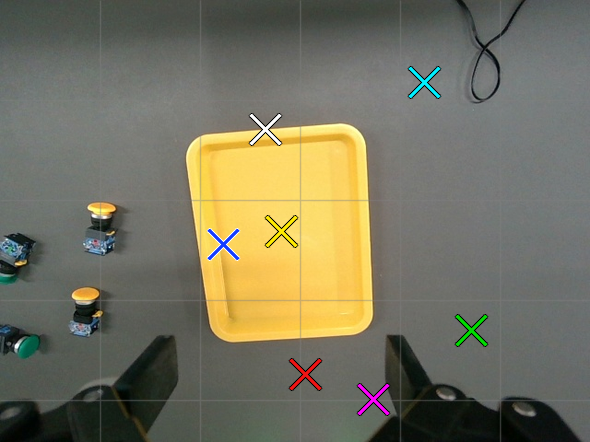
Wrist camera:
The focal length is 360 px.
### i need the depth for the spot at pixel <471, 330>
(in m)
Close to 0.603 metres.

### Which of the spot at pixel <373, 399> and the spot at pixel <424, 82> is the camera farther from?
That's the spot at pixel <373, 399>.

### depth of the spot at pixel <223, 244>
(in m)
It's 0.580 metres away.

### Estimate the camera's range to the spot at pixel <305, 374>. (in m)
Around 0.629 metres.

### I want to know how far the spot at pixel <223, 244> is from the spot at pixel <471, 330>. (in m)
It comes to 0.442 metres.

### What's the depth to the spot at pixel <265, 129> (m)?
0.544 metres or so.

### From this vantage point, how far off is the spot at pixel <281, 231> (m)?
Roughly 0.573 metres.

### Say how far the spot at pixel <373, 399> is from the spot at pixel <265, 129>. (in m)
That's roughly 0.504 metres.

